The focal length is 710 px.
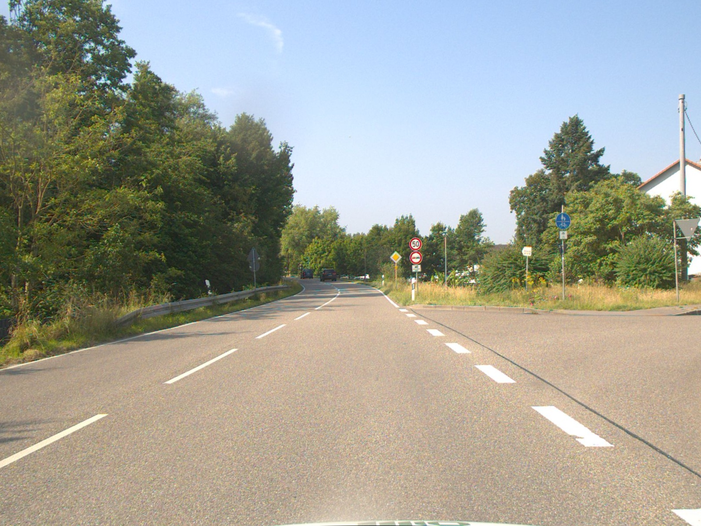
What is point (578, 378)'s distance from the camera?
28.9 ft

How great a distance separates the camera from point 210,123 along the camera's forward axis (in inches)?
2328

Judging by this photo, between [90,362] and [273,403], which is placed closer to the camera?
[273,403]

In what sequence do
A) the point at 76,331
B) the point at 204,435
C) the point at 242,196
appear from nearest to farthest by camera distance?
the point at 204,435 < the point at 76,331 < the point at 242,196

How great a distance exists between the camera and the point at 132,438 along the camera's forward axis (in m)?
6.26

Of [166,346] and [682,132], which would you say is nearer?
[166,346]

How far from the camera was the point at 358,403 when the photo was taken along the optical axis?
7.63 meters

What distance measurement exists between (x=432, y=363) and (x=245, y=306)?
824 inches

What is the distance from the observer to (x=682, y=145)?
37.1 meters

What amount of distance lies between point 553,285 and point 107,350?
75.5 feet

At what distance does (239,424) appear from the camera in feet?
22.0

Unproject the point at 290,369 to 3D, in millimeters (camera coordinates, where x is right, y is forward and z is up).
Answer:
(-861, 10271, -1471)

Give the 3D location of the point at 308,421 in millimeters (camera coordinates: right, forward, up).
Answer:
(-405, 6863, -1456)

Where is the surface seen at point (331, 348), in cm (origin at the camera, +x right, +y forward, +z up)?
(-35, 1284, -148)

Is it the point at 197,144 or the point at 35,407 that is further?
the point at 197,144

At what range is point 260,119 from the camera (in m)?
71.2

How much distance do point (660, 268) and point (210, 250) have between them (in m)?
29.9

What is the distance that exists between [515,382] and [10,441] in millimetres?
5489

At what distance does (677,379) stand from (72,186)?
25835 millimetres

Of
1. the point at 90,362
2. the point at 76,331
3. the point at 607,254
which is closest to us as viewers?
the point at 90,362

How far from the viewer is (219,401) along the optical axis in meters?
7.95

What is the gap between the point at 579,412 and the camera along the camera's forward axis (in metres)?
6.90

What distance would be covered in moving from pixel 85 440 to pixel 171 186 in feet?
139
